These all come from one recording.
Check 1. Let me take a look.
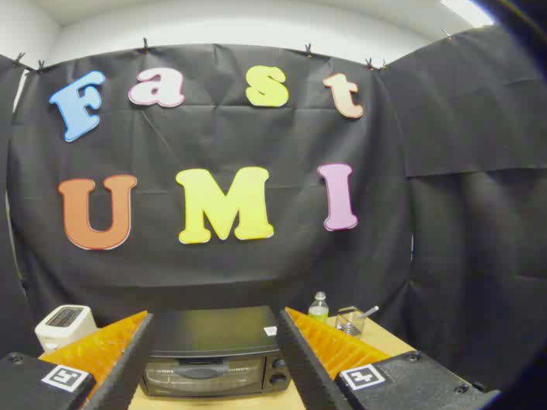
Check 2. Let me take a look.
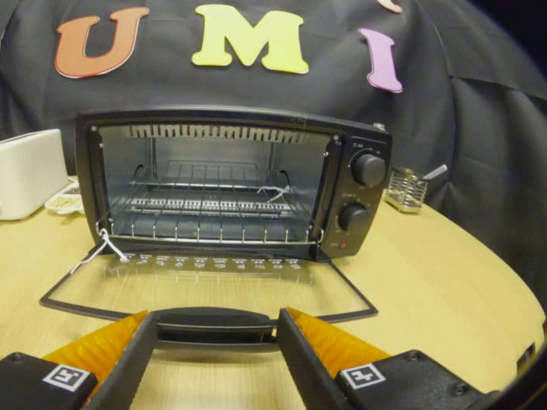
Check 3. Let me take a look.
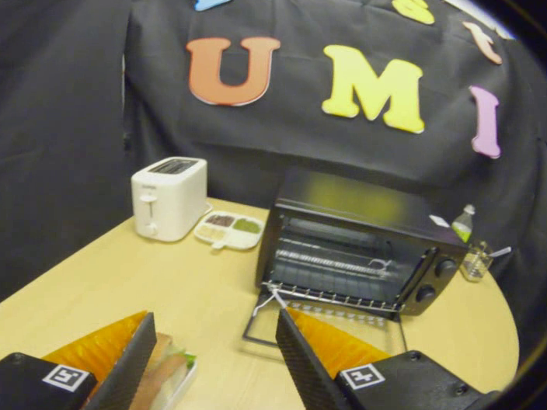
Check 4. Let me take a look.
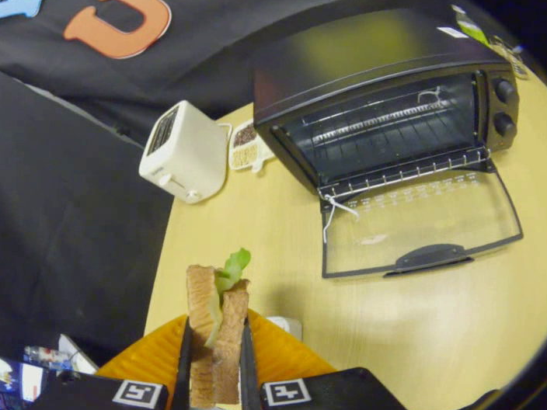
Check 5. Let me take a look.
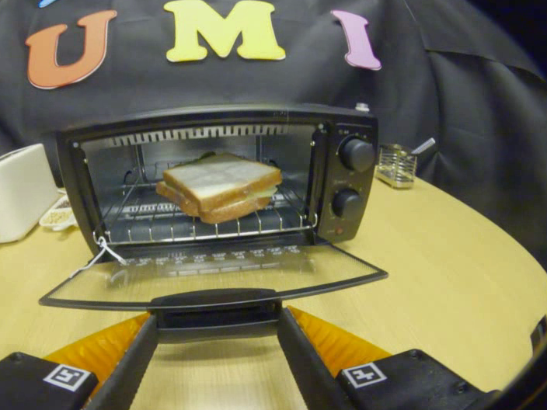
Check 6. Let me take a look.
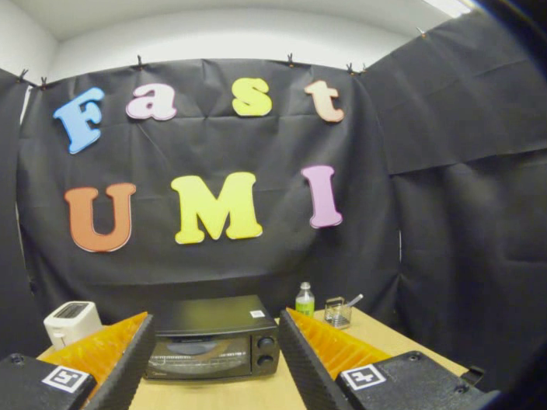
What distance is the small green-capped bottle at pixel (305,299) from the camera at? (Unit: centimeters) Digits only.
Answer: 74.8
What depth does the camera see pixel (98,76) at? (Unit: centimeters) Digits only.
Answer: 90.8
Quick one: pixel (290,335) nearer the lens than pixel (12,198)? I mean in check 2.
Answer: yes
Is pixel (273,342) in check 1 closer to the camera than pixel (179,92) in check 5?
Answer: yes
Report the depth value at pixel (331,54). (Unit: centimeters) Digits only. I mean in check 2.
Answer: 66.1
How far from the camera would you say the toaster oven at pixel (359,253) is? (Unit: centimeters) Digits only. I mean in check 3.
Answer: 56.0
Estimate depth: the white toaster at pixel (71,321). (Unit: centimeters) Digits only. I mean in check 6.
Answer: 45.1
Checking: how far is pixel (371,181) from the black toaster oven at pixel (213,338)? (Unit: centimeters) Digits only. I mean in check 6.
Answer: 110.6
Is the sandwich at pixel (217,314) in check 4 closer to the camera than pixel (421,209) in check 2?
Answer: yes
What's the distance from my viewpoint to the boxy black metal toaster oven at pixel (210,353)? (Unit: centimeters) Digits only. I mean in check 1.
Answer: 39.5
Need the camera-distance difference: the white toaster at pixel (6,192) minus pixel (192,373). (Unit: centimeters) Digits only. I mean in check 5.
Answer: 8.9
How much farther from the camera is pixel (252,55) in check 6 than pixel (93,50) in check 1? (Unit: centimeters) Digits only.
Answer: 46.2
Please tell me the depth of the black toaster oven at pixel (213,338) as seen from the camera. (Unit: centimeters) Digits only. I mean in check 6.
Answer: 45.9
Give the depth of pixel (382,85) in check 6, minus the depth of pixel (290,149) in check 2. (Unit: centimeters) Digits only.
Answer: 76.9
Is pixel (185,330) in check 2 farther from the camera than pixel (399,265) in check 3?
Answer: no
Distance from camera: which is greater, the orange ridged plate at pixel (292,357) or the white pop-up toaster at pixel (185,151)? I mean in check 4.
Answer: white pop-up toaster
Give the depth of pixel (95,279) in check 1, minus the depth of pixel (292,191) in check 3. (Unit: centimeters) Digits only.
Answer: 28.3
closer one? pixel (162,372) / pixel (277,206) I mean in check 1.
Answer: pixel (162,372)
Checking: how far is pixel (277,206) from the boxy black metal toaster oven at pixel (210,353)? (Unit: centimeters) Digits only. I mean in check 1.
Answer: 64.9
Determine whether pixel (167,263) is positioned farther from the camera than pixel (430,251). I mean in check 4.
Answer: yes
